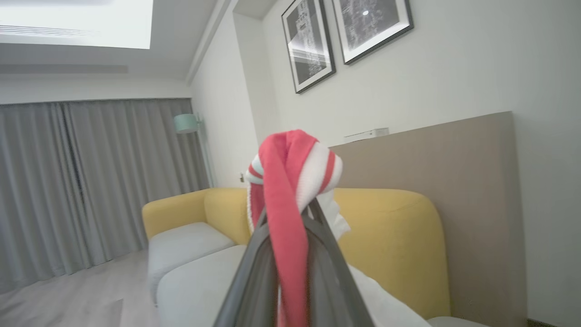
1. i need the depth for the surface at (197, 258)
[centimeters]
around 139.1 cm
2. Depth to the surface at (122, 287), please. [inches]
around 76.1 in
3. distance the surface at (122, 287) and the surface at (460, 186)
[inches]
around 102.5 in
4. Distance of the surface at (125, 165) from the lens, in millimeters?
around 2948 mm
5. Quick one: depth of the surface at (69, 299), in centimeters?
around 184.2 cm
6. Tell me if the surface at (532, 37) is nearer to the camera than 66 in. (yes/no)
yes
